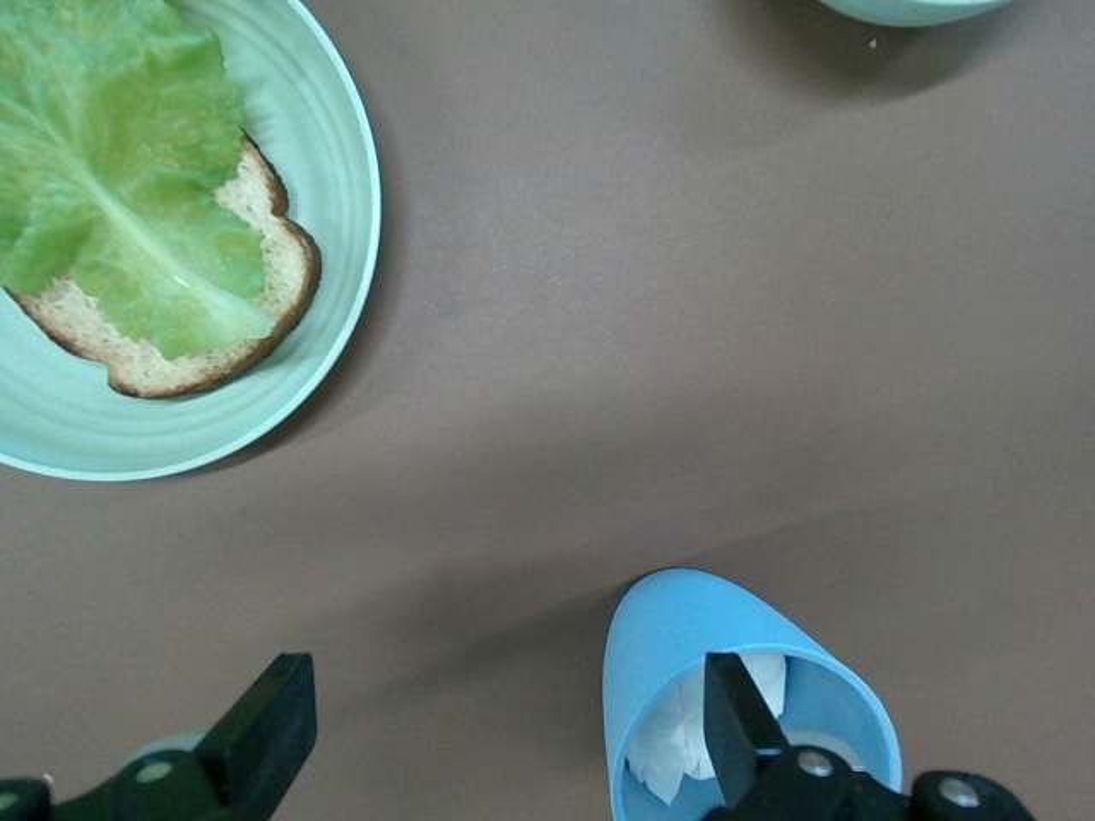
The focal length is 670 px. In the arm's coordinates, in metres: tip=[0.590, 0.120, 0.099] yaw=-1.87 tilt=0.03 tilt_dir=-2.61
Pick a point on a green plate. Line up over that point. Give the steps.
Green plate: pixel (65, 426)
Going straight down, the gripper lands at: (521, 540)
Offset right in the image ≈ -0.171 m
Offset up in the image ≈ 0.052 m
Image right, in the arm's axes = (cos(yaw), sin(yaw)) = (cos(-1.87), sin(-1.87)) = (-0.295, -0.956)
Image up, in the arm's axes = (-sin(yaw), cos(yaw)) = (0.956, -0.295)
Move = offset right × image right + offset up × image up = -0.171 × (-0.295, -0.956) + 0.052 × (0.956, -0.295) = (0.100, 0.148) m
Target = tip + move = (0.590, 0.120) + (0.100, 0.148) = (0.690, 0.268) m
Distance to move = √(0.100² + 0.148²) = 0.179 m
Lined up before moving (within 0.02 m)? 0.179 ≥ 0.02, so no
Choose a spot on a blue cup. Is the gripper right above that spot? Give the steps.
Blue cup: pixel (678, 616)
Going straight down, the gripper lands at: (521, 540)
Offset right in the image ≈ 0.050 m
Offset up in the image ≈ -0.007 m
Image right, in the arm's axes = (cos(yaw), sin(yaw)) = (cos(-1.87), sin(-1.87)) = (-0.295, -0.956)
Image up, in the arm's axes = (-sin(yaw), cos(yaw)) = (0.956, -0.295)
Move = offset right × image right + offset up × image up = 0.050 × (-0.295, -0.956) + (-0.007) × (0.956, -0.295) = (-0.021, -0.046) m
Target = tip + move = (0.590, 0.120) + (-0.021, -0.046) = (0.569, 0.074) m
Distance to move = √((-0.021)² + (-0.046)²) = 0.051 m
Lined up (within 0.02 m)? 0.051 ≥ 0.02, so no
